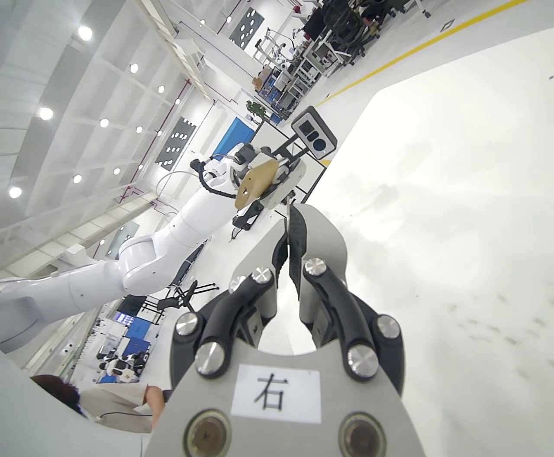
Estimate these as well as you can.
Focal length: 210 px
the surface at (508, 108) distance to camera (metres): 0.241
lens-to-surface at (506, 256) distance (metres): 0.177
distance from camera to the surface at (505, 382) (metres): 0.135
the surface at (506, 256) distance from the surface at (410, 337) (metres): 0.117
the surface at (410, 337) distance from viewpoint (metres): 0.213
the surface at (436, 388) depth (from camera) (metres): 0.172
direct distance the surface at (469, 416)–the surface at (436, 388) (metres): 0.031
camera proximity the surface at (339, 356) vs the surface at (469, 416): surface at (339, 356)
